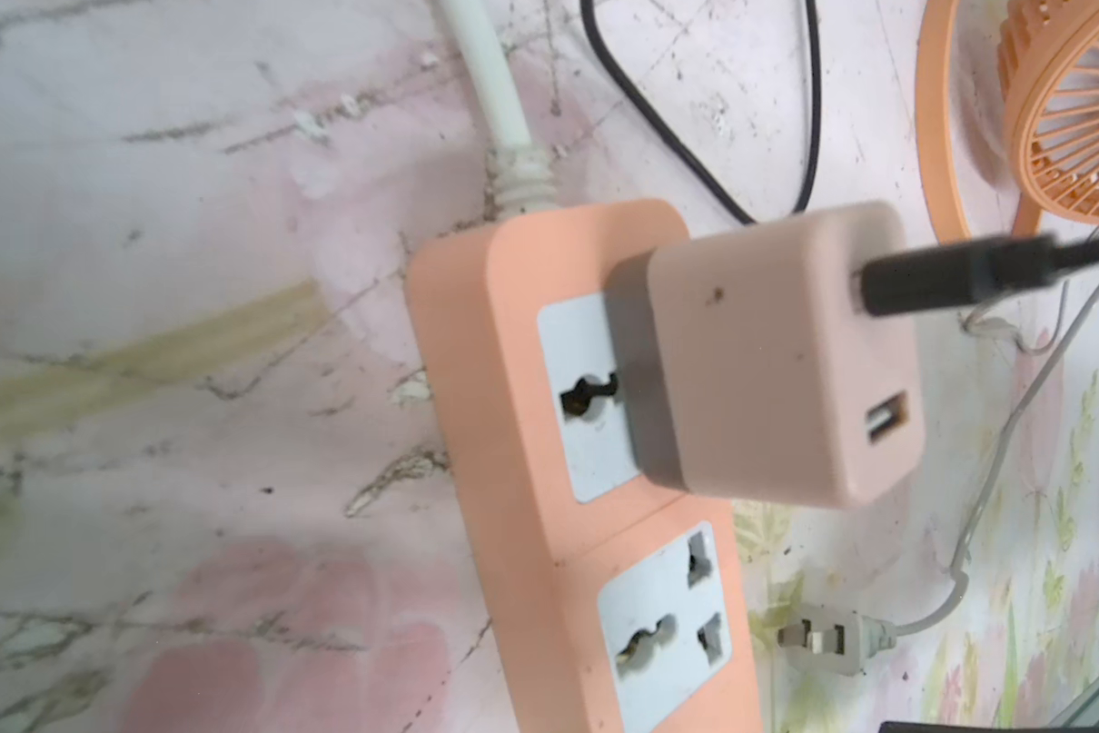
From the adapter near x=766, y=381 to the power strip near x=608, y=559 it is 0.047 m.
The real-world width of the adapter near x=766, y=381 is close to 0.050 m.
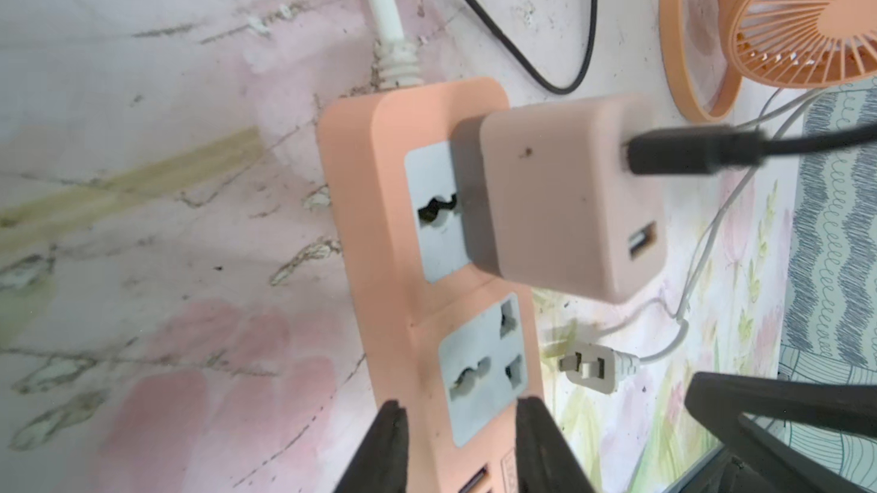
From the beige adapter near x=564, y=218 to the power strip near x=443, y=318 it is 0.047 m.
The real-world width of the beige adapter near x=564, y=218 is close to 0.048 m.
